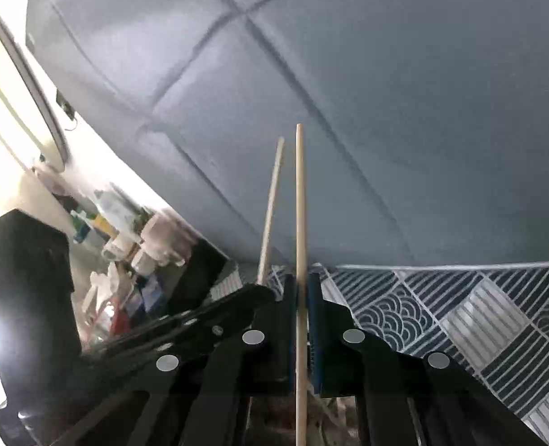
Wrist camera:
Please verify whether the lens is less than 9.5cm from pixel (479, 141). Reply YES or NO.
NO.
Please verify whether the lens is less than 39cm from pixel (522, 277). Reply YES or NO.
YES.
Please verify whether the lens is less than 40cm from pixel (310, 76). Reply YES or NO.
YES.
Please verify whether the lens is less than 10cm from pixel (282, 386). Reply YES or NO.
YES.
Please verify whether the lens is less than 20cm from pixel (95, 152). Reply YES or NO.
NO.
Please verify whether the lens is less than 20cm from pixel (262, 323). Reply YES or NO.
YES.
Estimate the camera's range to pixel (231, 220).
Around 41.4cm.
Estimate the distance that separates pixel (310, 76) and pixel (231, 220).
Around 28.2cm.
